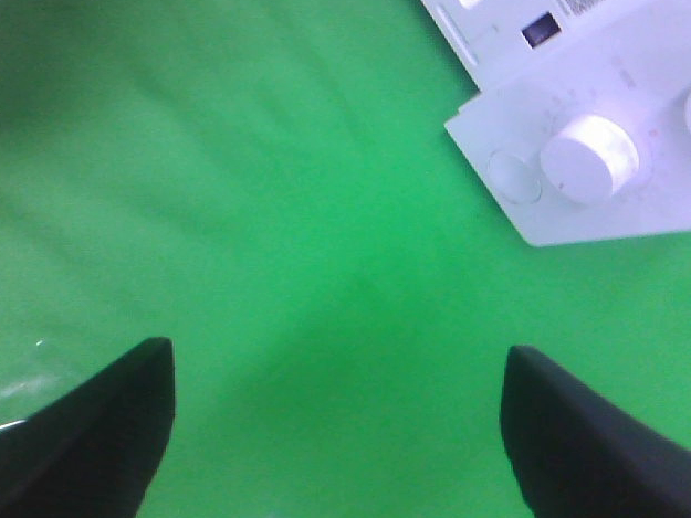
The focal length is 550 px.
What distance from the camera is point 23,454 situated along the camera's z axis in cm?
7.3

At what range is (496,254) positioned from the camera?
33.9cm

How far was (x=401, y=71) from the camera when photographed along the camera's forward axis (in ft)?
1.076

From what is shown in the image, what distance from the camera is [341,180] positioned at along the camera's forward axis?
315 millimetres

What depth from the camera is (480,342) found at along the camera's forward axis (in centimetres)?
33.3

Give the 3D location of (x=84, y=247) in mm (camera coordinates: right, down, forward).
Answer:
(-131, -6, 280)

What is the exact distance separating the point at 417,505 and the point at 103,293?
20.5cm

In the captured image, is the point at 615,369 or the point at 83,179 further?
the point at 615,369

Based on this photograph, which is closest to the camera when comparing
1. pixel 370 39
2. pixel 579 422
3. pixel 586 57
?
pixel 579 422

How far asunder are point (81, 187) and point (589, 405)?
0.263m

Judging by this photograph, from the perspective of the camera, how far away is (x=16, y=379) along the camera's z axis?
0.887ft

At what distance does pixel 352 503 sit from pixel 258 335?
0.105 meters

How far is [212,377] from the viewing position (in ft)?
0.955

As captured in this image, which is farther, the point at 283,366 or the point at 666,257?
the point at 666,257

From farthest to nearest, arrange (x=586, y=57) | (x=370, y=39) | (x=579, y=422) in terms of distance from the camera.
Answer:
(x=370, y=39) → (x=586, y=57) → (x=579, y=422)

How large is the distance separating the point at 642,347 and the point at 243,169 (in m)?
0.277

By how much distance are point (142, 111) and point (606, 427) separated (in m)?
0.271

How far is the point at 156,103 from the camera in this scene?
292mm

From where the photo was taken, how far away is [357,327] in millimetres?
313

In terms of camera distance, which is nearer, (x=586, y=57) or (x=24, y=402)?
(x=586, y=57)

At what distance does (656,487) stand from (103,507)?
7.8 centimetres

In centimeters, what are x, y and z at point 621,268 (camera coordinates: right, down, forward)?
(18.0, 0.6, 36.3)

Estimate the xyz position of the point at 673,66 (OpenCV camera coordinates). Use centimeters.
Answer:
(11.2, -6.6, 18.7)
